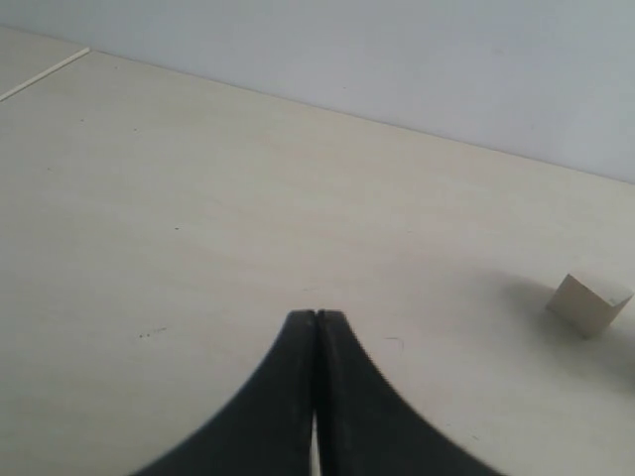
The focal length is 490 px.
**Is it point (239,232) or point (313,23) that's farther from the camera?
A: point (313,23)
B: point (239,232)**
A

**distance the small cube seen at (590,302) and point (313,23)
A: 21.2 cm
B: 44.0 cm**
B

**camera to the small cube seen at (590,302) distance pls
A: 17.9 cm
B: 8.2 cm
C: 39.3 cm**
C

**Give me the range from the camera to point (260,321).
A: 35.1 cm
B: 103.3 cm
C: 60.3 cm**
A

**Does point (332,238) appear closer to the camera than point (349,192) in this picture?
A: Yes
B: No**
A

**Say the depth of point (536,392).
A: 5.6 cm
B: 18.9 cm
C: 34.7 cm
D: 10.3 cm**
C

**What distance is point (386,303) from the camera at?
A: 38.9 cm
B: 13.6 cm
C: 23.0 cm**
A

